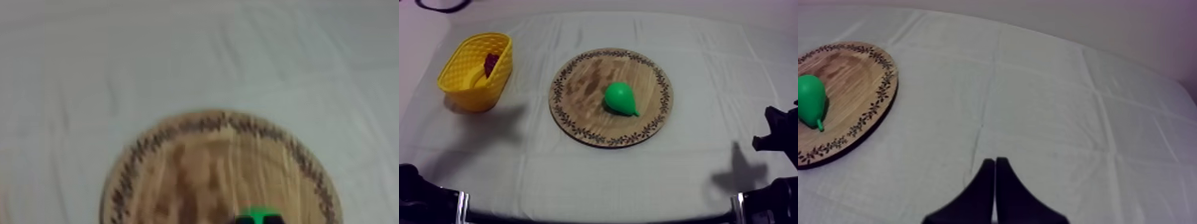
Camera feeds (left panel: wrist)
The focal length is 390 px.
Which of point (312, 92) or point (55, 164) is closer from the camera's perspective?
point (55, 164)

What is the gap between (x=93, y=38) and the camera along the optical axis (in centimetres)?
63.2

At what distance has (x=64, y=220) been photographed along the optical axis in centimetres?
47.1

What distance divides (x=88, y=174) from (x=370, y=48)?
575 millimetres

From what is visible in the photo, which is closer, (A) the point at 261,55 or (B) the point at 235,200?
(B) the point at 235,200

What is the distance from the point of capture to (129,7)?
2.233ft

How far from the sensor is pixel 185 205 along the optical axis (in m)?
0.506

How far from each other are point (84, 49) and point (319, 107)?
1.309ft

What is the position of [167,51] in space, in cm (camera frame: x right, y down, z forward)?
(-5.4, -10.1, 63.6)

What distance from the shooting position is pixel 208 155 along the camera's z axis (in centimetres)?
54.8

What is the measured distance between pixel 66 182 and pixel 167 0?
383 mm

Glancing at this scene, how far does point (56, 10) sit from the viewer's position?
24.85 inches

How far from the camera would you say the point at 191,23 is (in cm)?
67.8

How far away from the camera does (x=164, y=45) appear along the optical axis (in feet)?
2.106

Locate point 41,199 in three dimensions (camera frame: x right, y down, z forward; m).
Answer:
(-0.211, 0.112, 0.465)

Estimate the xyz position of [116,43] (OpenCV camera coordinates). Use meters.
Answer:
(-0.142, -0.116, 0.633)

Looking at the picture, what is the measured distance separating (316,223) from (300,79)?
0.252 m

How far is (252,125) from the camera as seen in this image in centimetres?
57.8

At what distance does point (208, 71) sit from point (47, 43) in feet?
0.923

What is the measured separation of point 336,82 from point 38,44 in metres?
0.518
